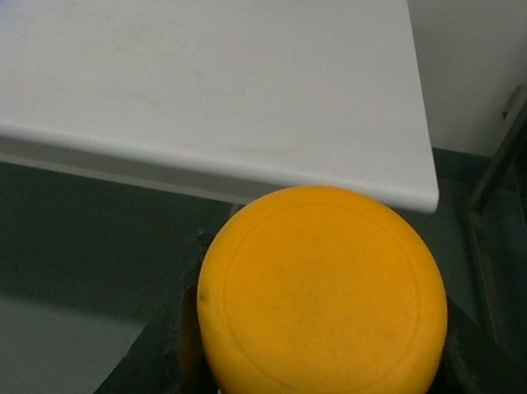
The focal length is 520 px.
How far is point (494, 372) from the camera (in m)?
0.07
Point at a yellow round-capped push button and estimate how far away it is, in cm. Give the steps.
Pixel: (321, 300)
Edge pixels: (201, 328), (444, 301)
Size in pixels = sqrt((444 - 201)**2 + (328 - 301)**2) = 244 px
Physical size ~ 3.5 cm
Depth = focal length * physical size / size in pixels = 520 * 3.5 / 244 = 7.5 cm
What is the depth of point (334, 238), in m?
0.08
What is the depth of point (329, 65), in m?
0.62
